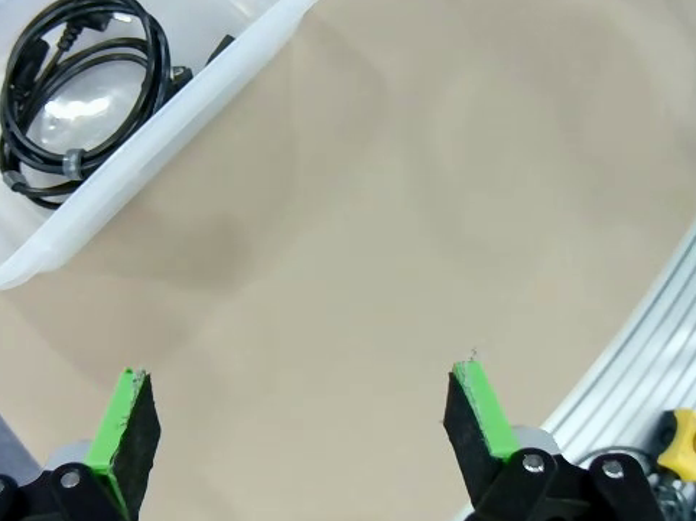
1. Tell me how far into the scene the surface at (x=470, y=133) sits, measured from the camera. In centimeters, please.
43.4 centimeters
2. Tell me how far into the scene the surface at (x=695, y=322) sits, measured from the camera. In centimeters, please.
64.7 centimeters
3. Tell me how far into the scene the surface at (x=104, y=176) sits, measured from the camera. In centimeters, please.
26.3 centimeters
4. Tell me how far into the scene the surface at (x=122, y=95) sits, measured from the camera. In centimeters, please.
37.1 centimeters
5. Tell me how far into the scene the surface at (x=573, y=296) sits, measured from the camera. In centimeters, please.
43.9 centimeters
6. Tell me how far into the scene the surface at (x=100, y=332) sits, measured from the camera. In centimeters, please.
35.7 centimeters
